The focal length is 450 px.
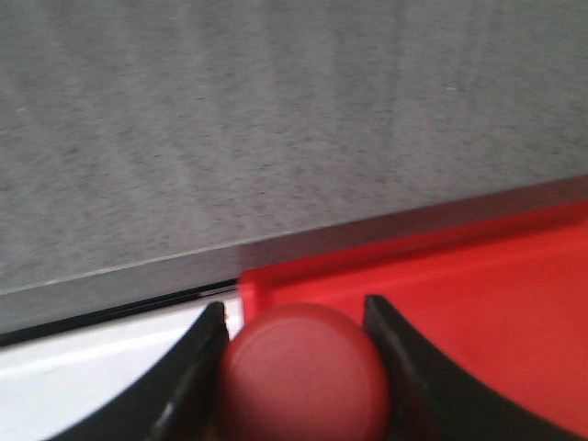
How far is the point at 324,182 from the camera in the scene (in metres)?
0.37

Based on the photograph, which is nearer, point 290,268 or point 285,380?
point 285,380

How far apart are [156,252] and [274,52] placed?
10.35 inches

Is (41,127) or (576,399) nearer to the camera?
(576,399)

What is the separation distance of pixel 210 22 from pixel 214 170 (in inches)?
9.72

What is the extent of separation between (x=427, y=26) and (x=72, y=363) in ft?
1.58

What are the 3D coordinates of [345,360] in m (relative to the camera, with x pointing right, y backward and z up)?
(0.011, -0.093, -0.031)

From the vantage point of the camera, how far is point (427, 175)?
0.36m

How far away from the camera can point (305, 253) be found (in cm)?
36.5

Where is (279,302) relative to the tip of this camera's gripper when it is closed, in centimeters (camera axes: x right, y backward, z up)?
(-1.3, -29.0, -5.1)

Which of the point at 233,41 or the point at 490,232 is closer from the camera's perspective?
the point at 490,232

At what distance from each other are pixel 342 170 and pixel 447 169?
0.272 feet

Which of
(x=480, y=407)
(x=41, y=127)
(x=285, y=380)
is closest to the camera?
(x=480, y=407)

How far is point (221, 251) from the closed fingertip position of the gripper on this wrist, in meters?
0.23

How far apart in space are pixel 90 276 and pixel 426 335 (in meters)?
0.27

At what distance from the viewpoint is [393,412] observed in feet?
0.30

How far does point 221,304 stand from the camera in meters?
0.11

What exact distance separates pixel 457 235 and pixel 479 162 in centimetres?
6.7

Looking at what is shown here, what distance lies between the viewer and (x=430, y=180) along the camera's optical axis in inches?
13.93

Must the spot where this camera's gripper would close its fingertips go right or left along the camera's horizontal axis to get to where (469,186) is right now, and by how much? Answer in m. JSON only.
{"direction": "right", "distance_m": 0.133}

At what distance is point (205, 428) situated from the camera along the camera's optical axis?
89 millimetres

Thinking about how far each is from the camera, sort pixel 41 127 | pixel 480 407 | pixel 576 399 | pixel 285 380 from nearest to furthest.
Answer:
pixel 480 407 < pixel 285 380 < pixel 576 399 < pixel 41 127

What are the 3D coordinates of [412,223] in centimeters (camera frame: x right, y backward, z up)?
(9.5, -35.7, -1.1)

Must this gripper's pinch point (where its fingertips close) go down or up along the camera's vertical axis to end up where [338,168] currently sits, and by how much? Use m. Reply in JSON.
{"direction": "up", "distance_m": 0.066}

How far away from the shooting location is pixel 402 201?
1.131 feet

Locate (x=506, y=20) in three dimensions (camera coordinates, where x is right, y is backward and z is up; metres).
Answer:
(0.224, -0.474, 0.197)

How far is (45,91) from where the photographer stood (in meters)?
0.49
